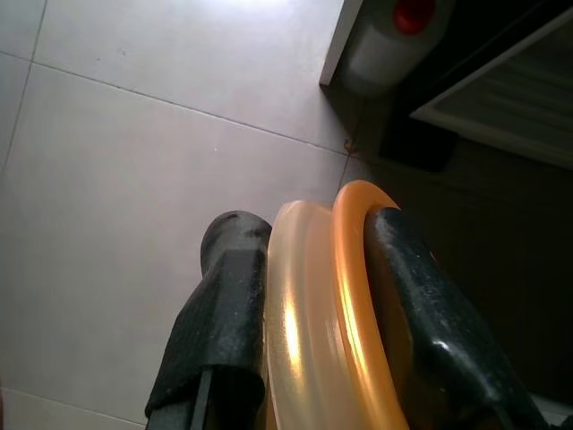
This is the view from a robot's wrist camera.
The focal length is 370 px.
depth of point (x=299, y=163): 25 in
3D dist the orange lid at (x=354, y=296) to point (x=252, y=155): 23 in
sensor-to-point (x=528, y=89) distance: 20 in
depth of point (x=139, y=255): 26 in
